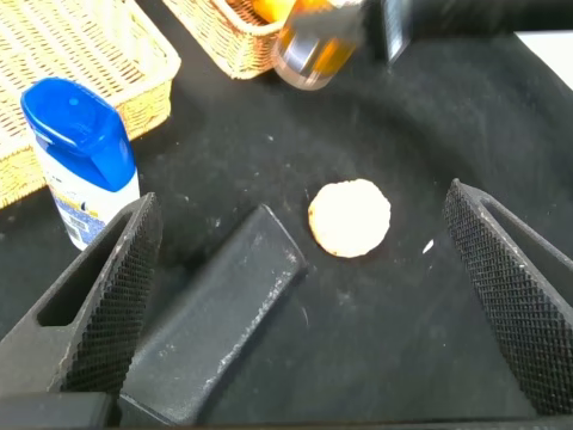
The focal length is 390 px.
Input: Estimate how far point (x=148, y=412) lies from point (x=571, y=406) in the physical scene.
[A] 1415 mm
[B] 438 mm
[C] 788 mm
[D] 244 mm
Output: [D] 244 mm
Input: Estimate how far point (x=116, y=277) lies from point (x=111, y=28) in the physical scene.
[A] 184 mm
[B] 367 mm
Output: [B] 367 mm
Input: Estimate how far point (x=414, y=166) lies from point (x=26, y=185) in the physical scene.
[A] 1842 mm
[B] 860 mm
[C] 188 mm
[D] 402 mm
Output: [D] 402 mm
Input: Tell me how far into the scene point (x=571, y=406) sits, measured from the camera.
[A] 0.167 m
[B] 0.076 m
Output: [B] 0.076 m
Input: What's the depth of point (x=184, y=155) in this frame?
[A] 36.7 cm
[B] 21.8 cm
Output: [A] 36.7 cm
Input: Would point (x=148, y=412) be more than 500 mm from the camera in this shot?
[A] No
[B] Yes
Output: [A] No
